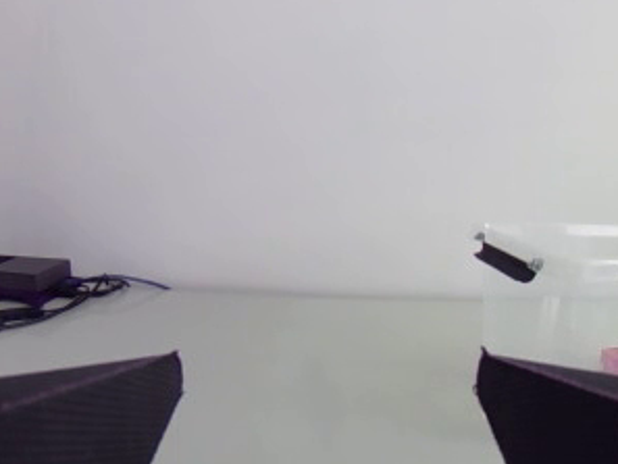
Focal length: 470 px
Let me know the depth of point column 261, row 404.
About 45.0 cm.
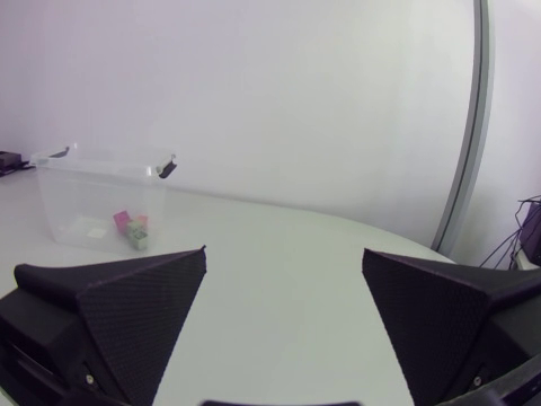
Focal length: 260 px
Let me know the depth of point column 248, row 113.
About 73.7 cm.
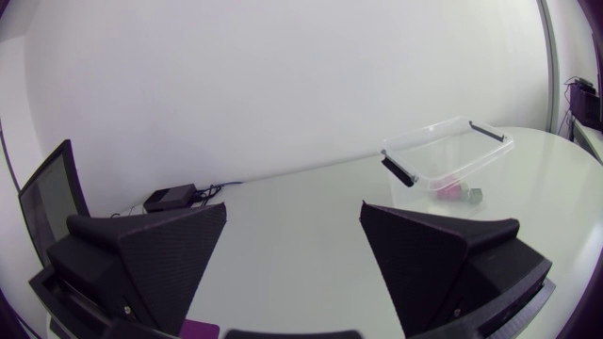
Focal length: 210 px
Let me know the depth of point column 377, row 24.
About 56.4 cm.
